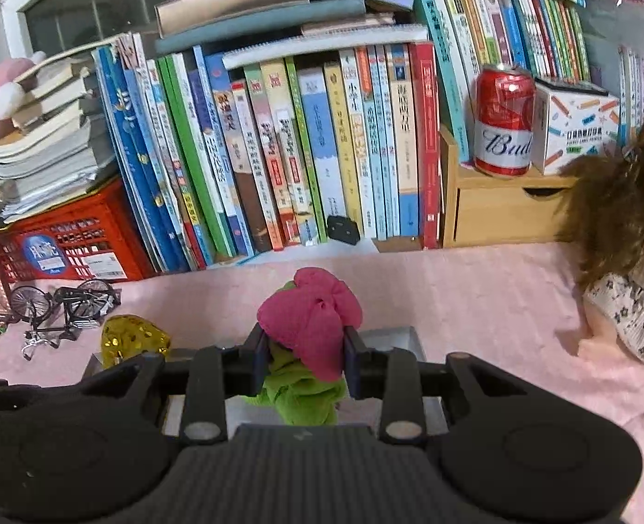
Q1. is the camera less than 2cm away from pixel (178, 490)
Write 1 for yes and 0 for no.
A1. 0

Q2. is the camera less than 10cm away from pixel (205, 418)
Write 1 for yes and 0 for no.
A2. 1

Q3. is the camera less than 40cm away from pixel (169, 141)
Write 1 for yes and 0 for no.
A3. 1

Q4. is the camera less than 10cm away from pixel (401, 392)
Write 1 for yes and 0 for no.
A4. 1

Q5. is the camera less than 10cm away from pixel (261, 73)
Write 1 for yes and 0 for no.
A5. 0

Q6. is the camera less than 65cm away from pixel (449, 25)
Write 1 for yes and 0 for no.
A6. 1

